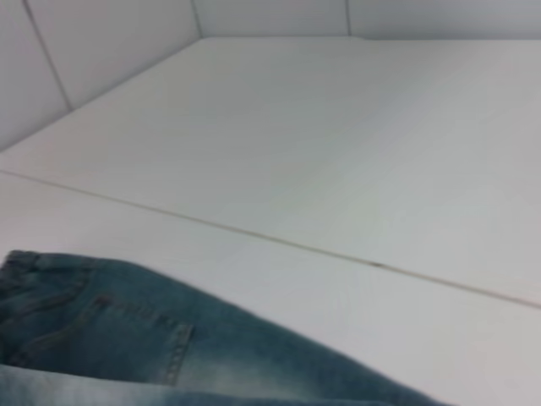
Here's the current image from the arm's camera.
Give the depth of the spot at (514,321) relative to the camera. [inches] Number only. 15.6
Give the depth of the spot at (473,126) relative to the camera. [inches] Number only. 25.8
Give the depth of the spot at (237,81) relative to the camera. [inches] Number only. 38.4
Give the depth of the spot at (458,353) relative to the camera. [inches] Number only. 15.0
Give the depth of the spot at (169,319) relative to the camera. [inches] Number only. 18.1
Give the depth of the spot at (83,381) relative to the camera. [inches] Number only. 16.2
